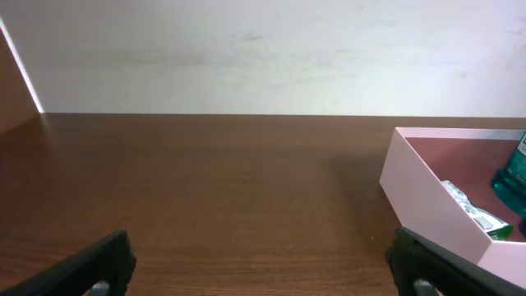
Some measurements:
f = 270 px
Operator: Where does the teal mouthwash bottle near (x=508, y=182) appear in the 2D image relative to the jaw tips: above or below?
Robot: The teal mouthwash bottle near (x=508, y=182) appears above the jaw tips in the 2D image.
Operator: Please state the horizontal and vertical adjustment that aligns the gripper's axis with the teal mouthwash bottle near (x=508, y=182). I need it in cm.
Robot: Go 32.3 centimetres to the right and 12.1 centimetres down.
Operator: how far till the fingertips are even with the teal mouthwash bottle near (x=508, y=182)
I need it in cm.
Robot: Still 22.4 centimetres.
